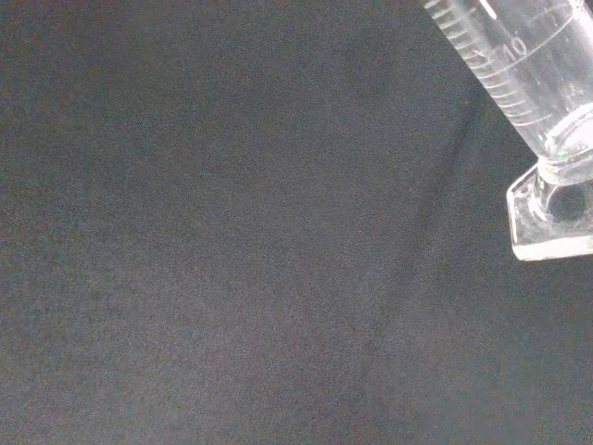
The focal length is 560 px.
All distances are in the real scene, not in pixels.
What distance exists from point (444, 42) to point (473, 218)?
0.330ft

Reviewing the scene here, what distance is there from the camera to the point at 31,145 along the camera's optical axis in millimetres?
252

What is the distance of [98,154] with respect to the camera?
261mm

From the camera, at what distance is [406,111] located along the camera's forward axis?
30.7 centimetres

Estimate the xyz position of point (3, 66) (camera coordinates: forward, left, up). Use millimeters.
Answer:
(244, 126, 67)

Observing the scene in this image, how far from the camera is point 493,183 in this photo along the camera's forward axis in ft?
1.085

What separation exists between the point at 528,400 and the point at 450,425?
0.188 feet

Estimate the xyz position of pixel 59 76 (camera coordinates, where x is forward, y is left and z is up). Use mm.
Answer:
(251, 105, 65)

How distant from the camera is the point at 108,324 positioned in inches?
10.80

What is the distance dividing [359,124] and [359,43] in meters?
0.041

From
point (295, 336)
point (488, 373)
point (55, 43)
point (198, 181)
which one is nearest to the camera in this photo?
point (55, 43)

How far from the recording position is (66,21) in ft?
0.816

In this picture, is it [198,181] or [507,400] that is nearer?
[198,181]

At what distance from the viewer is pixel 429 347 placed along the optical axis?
1.097ft

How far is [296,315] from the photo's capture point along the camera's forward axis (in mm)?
305

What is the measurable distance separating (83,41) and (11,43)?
2.9 centimetres

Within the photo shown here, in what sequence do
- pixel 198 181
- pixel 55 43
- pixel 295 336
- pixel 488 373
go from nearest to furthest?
pixel 55 43 < pixel 198 181 < pixel 295 336 < pixel 488 373

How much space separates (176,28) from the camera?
263 millimetres

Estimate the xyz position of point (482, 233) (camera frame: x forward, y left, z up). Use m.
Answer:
(0.334, -0.108, -0.006)

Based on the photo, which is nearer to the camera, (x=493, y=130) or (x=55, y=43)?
(x=55, y=43)

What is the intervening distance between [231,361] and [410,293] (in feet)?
0.356

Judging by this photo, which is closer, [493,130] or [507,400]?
[493,130]

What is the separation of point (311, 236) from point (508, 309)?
138 millimetres
